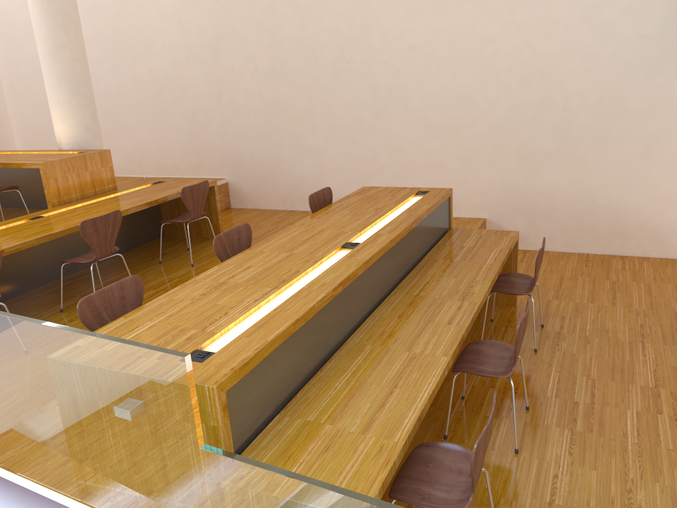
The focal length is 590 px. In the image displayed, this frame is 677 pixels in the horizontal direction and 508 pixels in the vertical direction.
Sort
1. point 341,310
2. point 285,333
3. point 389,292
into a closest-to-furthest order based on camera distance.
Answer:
point 285,333 → point 341,310 → point 389,292

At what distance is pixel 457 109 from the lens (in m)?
5.84

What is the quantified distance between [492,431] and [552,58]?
371 cm

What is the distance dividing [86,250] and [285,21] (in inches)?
124

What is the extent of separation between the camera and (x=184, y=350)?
7.14 feet

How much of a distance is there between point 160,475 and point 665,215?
5039mm

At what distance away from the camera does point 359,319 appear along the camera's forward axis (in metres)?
3.05

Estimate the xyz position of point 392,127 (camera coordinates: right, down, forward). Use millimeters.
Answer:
(567, -1331, 6165)

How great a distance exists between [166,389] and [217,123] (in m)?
5.64

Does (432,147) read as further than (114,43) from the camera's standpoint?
No

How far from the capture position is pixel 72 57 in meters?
5.59

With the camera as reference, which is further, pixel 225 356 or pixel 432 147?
pixel 432 147

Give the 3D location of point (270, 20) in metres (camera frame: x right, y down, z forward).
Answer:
(-0.74, -2.53, 6.37)

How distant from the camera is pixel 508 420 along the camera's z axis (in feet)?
10.4

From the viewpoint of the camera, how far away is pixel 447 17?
5.61m

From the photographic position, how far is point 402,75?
596 centimetres

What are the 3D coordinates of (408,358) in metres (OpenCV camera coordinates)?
(0.32, 0.47, 2.65)

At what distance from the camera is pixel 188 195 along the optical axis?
5.02 metres

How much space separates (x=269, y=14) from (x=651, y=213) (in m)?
4.36

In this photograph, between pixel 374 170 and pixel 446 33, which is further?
pixel 374 170

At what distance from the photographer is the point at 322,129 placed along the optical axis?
21.3 ft

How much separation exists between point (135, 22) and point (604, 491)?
6948mm

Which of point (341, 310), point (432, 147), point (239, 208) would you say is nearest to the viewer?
point (341, 310)
